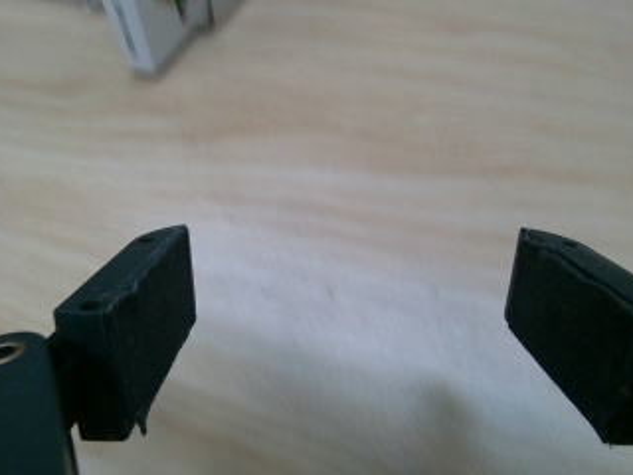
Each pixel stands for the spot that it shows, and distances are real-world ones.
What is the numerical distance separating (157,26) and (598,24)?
22.4cm

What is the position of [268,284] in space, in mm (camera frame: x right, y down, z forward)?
(-16, 15, 139)

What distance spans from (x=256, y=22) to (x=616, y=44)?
185mm

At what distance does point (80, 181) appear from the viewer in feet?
0.543

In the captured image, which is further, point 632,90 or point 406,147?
point 632,90

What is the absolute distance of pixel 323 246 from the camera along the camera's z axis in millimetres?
147

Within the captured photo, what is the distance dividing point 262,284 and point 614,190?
0.134 metres

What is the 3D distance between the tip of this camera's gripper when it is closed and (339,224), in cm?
4.1

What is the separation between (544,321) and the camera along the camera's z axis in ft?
0.277

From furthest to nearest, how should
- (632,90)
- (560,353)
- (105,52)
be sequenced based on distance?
(105,52), (632,90), (560,353)

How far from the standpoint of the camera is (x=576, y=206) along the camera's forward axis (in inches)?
6.13

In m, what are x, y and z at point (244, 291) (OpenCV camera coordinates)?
(-0.023, 0.017, 0.137)

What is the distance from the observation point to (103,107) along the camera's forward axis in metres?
0.191

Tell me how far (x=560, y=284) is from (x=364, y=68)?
156mm

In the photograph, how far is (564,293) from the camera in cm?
7.8

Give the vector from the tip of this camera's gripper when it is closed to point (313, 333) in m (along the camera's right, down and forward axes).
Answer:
(-0.010, 0.022, 0.017)

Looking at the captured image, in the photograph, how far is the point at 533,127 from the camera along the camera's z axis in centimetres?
18.0

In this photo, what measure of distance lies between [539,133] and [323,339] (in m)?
0.127

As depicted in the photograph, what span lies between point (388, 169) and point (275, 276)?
0.206 feet

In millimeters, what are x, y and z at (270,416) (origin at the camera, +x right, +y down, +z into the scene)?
(-13, 48, 116)

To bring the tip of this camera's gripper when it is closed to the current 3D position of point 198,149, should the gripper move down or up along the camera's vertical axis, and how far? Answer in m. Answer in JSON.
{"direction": "up", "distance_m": 0.042}

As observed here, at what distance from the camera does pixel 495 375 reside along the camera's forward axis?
12.1 centimetres

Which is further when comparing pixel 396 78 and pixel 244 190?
pixel 396 78

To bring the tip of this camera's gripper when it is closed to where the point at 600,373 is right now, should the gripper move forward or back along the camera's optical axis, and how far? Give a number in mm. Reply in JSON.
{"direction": "back", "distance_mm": 42}

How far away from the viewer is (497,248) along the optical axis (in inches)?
5.73

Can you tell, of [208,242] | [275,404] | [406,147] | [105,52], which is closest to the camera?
[275,404]

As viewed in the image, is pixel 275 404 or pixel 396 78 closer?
pixel 275 404
